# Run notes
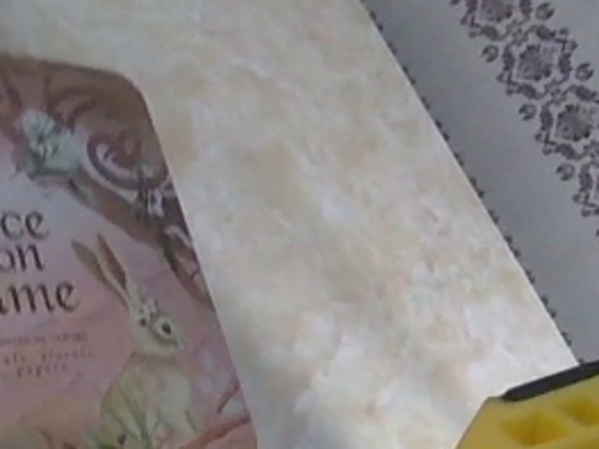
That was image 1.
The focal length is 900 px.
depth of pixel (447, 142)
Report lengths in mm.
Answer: 819 mm.
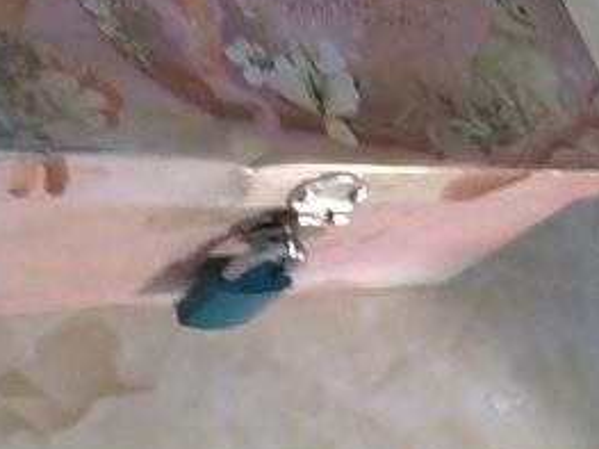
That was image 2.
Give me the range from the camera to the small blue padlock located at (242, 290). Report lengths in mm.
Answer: 237 mm.
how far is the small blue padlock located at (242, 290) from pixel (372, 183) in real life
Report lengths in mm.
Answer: 46 mm.
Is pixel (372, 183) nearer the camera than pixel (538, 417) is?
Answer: Yes.
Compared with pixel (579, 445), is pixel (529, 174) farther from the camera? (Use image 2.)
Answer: No.
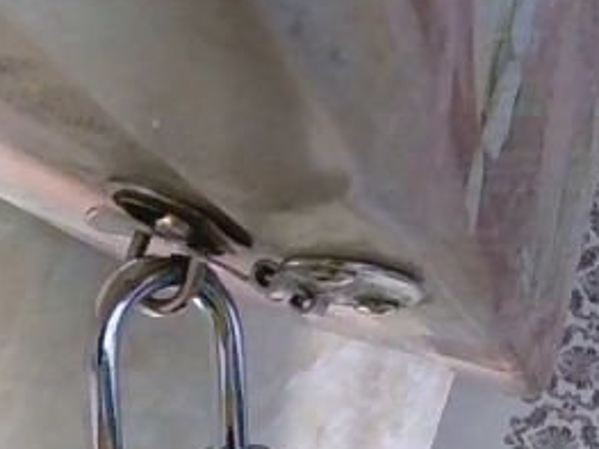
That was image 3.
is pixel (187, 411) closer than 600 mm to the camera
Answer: Yes.
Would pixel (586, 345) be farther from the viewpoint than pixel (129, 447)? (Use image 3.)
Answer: Yes.
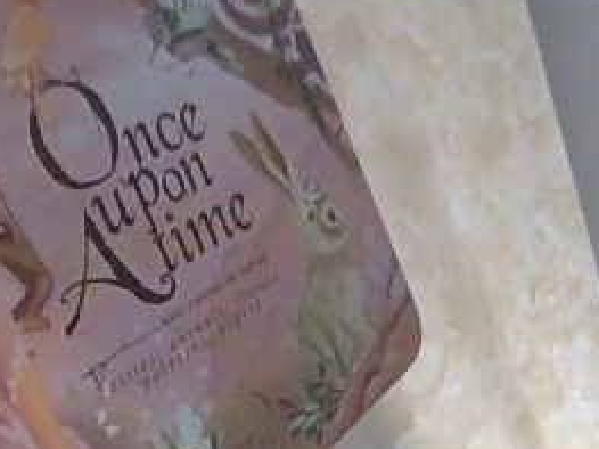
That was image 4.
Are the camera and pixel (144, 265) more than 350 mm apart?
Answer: No.
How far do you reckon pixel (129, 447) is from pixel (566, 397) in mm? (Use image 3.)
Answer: 484 mm.
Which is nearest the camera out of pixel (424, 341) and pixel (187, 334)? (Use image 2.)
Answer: Pixel (187, 334).
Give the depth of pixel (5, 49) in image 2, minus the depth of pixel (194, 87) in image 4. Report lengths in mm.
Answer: -76 mm.
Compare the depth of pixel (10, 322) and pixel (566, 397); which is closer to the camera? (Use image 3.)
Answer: Pixel (10, 322).
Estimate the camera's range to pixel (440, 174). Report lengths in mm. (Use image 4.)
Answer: 523 mm.
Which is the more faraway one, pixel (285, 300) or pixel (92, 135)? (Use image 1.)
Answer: Pixel (285, 300).
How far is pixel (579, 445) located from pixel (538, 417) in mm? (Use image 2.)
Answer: 21 mm.
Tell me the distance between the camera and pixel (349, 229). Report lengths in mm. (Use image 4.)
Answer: 286 mm.
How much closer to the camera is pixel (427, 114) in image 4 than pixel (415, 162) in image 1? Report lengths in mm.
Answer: 166 mm.
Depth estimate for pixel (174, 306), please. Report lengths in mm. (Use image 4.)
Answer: 224 mm.
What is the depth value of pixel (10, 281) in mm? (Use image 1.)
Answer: 294 mm.
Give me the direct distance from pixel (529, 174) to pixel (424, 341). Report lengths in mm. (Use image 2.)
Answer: 89 mm.
